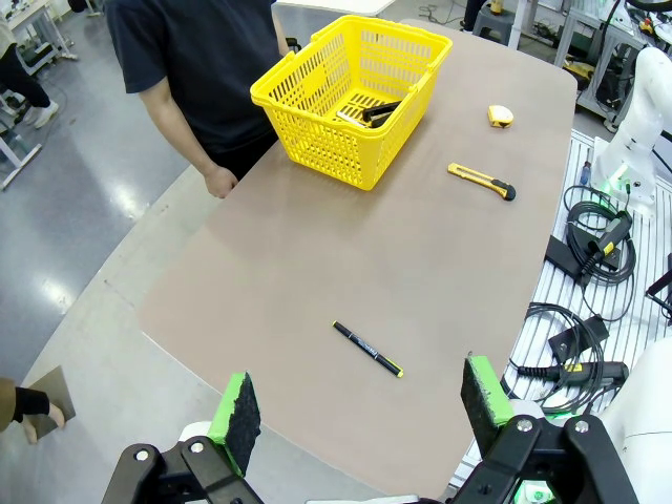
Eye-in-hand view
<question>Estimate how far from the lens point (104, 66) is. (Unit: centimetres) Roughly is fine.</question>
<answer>approx. 285 cm</answer>
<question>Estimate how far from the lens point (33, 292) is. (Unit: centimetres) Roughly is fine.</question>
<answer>approx. 169 cm</answer>
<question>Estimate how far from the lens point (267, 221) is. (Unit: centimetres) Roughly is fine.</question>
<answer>approx. 70 cm</answer>
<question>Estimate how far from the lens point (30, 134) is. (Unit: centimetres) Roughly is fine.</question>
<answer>approx. 245 cm</answer>
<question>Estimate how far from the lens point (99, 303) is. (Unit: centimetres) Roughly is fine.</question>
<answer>approx. 162 cm</answer>
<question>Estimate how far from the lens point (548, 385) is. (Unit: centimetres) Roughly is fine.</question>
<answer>approx. 63 cm</answer>
